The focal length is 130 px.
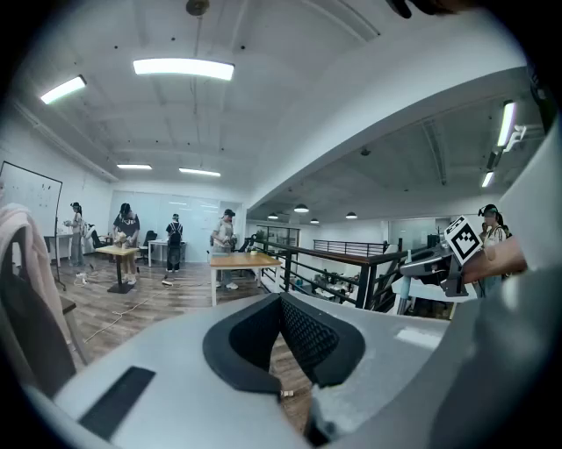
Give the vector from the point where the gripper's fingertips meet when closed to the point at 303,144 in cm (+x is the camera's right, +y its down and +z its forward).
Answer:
(35.8, -131.3, 174.1)

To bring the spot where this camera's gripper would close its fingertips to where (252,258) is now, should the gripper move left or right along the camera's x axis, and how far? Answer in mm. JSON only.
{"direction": "left", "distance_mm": 458}

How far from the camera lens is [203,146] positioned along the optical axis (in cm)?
345.2

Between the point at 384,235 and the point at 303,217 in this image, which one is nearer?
the point at 384,235

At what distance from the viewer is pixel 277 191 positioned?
2984 mm

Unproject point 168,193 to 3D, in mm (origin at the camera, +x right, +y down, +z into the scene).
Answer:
(-4053, -1175, 3938)

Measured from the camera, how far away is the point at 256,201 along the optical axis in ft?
13.313

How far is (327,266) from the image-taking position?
855.6 centimetres

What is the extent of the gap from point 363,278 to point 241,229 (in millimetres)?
4652

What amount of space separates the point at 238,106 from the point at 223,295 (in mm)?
3857

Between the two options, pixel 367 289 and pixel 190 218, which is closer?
pixel 367 289

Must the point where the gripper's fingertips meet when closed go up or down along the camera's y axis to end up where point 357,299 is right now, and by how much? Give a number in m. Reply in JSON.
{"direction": "down", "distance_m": 0.595}

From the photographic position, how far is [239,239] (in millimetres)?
5122

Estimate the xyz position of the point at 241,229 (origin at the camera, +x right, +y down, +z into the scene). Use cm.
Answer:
(-146.7, 14.8, 505.4)

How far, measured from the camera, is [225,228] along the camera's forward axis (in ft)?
8.665

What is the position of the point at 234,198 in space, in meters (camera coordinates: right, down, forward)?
(-1.776, -1.051, 4.969)

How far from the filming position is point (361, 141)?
1.123m

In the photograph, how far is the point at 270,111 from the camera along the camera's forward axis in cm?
242.7

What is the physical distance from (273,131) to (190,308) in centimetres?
415.4

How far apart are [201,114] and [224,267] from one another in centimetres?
340.5

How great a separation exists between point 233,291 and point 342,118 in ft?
10.495

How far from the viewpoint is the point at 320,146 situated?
59.15 inches

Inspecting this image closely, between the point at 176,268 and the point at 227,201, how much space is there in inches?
115.31

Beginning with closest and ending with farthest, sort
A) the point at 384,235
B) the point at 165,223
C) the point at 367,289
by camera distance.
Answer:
the point at 367,289 → the point at 165,223 → the point at 384,235

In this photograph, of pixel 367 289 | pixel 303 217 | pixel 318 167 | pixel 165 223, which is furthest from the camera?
pixel 303 217

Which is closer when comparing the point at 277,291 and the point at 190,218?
the point at 277,291

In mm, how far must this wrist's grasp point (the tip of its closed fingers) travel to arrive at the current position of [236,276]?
3575
